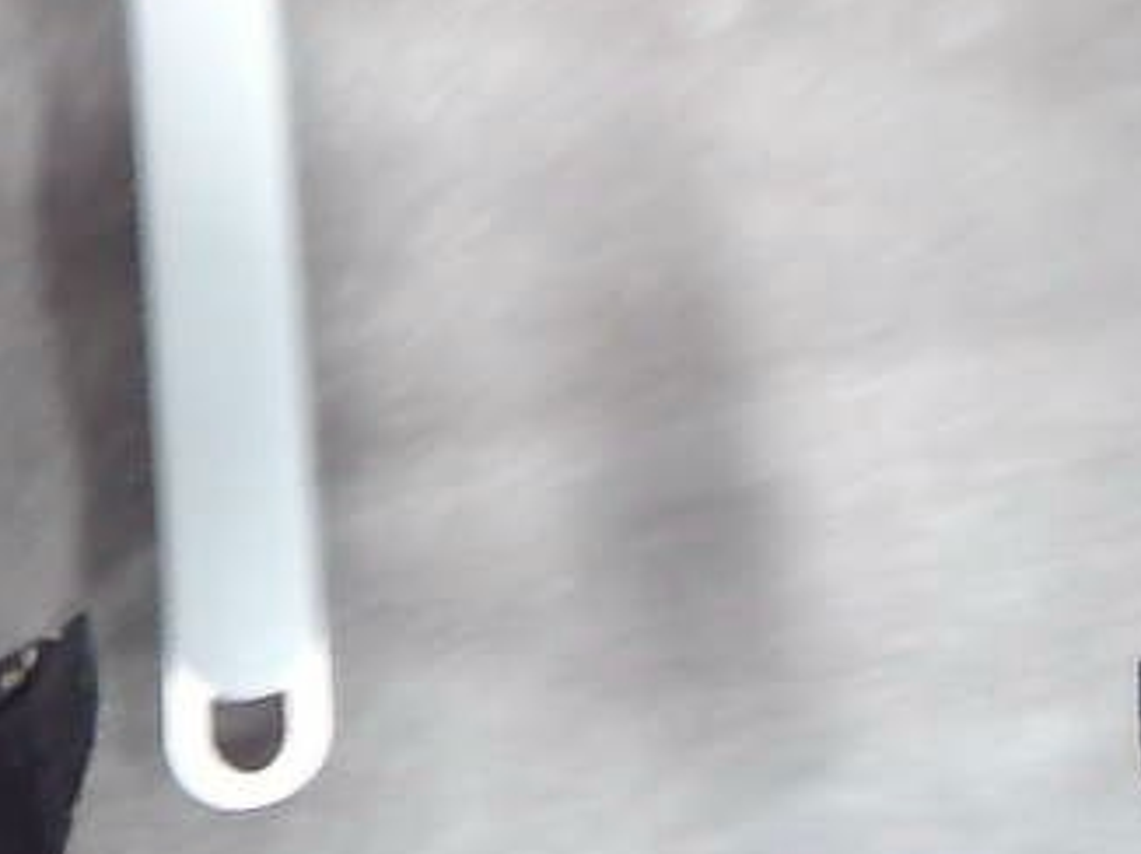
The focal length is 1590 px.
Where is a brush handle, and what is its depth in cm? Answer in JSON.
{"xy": [222, 208], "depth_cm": 21.2}
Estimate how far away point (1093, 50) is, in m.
0.296
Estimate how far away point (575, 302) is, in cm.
24.2
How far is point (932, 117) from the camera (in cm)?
27.7
